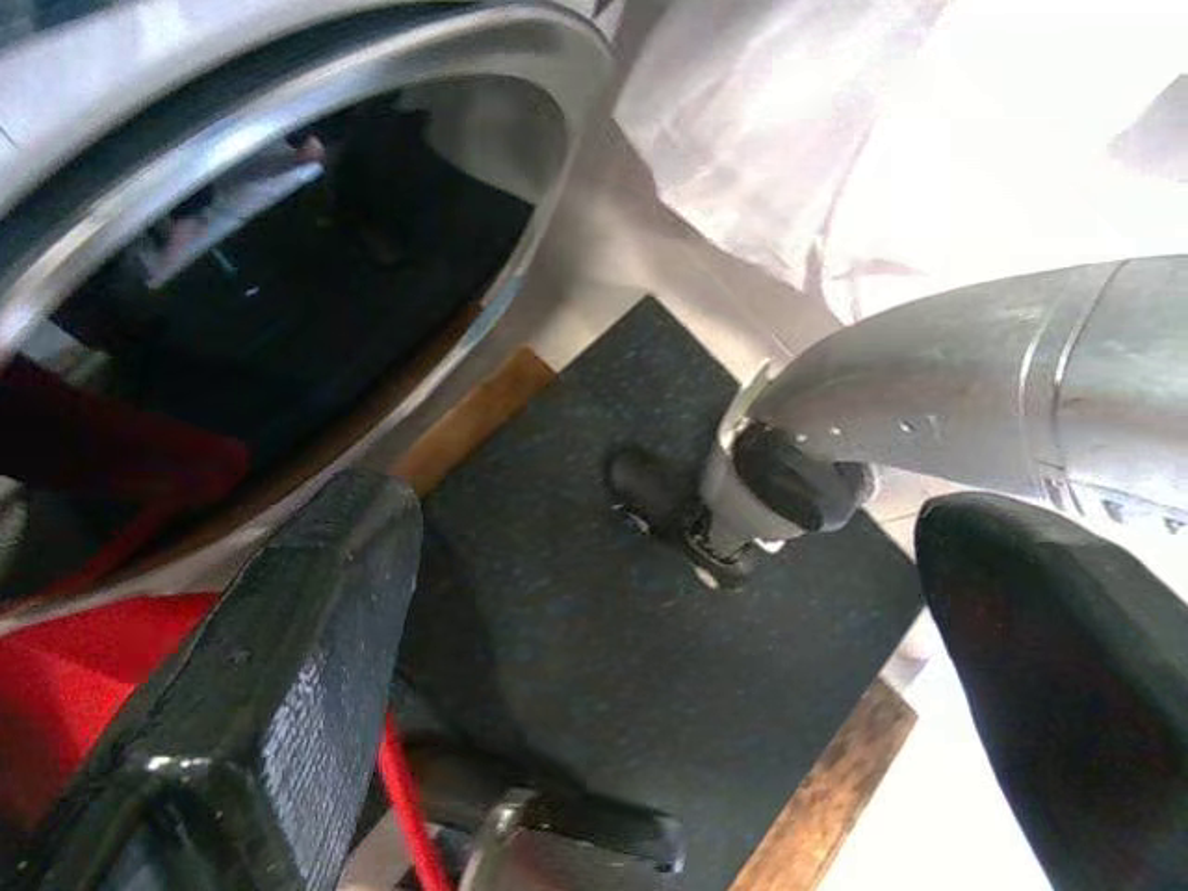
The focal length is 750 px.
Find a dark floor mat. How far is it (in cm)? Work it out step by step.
Location: (613, 745)
Edge pixels: (474, 455), (844, 720)
Apparent size = √((844 - 474)² + (720 - 455)²) = 455 px
True size ≈ 47.3 cm
Depth = focal length · true size / apparent size = 750 · 47.3 / 455 = 78.0 cm
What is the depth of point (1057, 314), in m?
0.25
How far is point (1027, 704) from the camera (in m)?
0.08
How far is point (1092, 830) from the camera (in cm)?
6.8
